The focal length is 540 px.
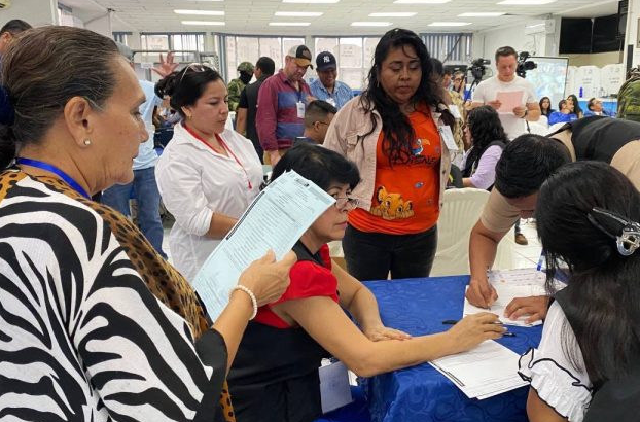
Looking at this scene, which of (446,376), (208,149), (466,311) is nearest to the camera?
(446,376)

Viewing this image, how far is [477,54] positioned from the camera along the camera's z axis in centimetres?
1581

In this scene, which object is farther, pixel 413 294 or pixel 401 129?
pixel 401 129

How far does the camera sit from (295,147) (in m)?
1.41

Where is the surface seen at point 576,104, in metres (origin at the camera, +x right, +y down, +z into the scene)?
(3.58, -1.48, 7.57)

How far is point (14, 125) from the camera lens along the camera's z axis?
0.75m

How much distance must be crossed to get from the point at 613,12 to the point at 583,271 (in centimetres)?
1320

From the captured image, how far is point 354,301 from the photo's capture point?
57.5 inches

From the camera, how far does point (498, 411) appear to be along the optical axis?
3.64ft

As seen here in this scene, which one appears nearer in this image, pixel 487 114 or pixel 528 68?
pixel 487 114

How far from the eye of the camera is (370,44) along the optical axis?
52.1 ft

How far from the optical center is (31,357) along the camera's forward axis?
672mm

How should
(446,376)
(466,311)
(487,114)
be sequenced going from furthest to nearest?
1. (487,114)
2. (466,311)
3. (446,376)

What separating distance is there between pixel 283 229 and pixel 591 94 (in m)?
11.6

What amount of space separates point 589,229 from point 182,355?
699 mm

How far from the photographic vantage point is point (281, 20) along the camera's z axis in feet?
42.3

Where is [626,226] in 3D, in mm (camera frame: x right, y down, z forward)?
(507, 27, 892)

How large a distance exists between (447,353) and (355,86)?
15.4 metres

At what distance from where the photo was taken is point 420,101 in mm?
2161

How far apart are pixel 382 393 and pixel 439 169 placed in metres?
1.13

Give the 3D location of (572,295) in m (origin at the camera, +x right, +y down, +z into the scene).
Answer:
(0.44, 0.15, 0.93)

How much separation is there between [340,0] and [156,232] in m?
7.87

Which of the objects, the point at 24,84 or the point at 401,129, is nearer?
the point at 24,84
